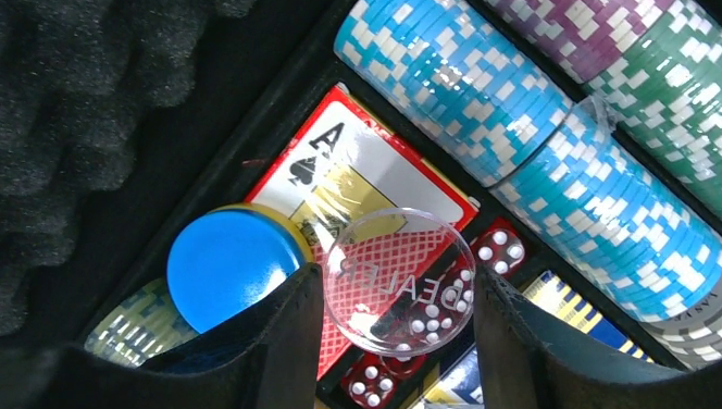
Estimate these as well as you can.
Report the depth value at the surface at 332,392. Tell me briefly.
Relative to the camera, the surface at 332,392 sits at a depth of 8.7 centimeters.
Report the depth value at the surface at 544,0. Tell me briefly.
Relative to the camera, the surface at 544,0 sits at a depth of 12.9 centimeters.
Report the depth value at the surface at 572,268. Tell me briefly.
Relative to the camera, the surface at 572,268 sits at a depth of 16.0 centimeters.
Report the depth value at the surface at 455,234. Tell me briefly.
Relative to the camera, the surface at 455,234 sits at a depth of 15.8 centimeters.
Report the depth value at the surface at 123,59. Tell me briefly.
Relative to the camera, the surface at 123,59 sits at a depth of 12.3 centimeters.
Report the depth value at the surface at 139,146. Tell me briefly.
Relative to the camera, the surface at 139,146 sits at a depth of 15.7 centimeters.
